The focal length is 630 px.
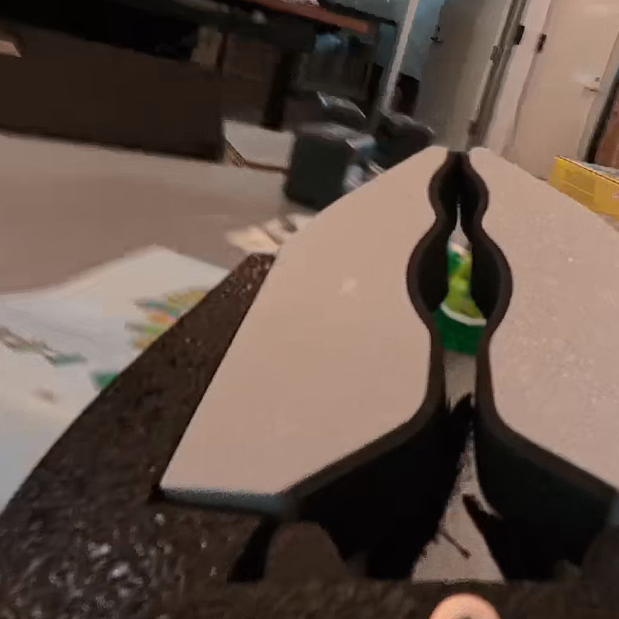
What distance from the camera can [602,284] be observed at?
0.083 metres

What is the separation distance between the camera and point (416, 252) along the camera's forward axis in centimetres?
9.5

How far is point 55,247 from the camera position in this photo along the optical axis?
35.2cm

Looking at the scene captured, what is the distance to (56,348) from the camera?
24.2 centimetres

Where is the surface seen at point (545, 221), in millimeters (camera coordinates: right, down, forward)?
(39, -15, 96)

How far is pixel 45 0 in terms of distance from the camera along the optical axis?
174.3cm

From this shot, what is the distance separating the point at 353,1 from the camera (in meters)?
3.955

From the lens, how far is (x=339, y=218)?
0.342 ft

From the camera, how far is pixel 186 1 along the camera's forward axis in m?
1.731

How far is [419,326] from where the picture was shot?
83 millimetres
